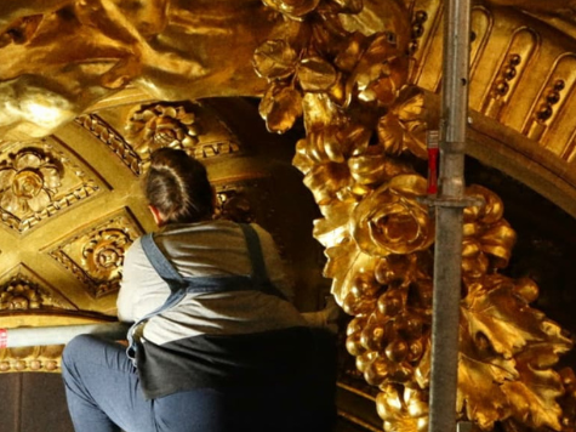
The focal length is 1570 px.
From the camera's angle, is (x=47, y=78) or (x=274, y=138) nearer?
(x=47, y=78)

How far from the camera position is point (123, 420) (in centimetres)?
362

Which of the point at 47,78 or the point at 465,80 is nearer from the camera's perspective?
the point at 465,80

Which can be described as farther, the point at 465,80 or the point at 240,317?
the point at 240,317

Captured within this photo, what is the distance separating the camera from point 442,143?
2660mm

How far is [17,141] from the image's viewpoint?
3502mm

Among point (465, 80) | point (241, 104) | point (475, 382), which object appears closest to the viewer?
point (465, 80)

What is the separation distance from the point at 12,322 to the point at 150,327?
17.6 inches

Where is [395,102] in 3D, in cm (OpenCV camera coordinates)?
(22, -23, 325)

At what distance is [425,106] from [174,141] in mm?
664

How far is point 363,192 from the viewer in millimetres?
3258

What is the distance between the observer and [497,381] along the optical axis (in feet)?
10.8

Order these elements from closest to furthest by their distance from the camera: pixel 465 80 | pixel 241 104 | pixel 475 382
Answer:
pixel 465 80, pixel 475 382, pixel 241 104

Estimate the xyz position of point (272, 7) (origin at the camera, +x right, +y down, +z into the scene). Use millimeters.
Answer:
(-33, -429, 3243)

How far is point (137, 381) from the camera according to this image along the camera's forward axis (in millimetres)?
3556

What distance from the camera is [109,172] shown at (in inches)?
150

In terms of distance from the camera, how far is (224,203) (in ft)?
13.1

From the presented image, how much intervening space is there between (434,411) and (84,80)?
111 centimetres

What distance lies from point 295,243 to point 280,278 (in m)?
0.41

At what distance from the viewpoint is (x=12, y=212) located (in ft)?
12.2

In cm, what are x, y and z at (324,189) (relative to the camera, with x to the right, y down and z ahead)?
(8, -5, 329)

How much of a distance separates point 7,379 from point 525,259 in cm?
133

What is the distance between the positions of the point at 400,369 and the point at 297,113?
1.88ft
